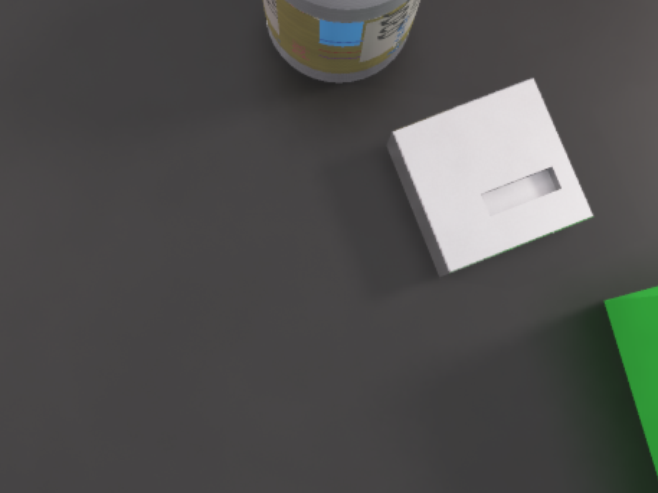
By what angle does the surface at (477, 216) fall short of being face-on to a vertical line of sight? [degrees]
0°.
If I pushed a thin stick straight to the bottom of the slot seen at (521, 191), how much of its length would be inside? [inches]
0.3 inches.
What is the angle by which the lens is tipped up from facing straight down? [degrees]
5°.
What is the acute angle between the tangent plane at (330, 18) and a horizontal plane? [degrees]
90°.
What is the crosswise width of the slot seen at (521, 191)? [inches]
0.4 inches.
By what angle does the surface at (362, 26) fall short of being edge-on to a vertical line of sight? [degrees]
0°.
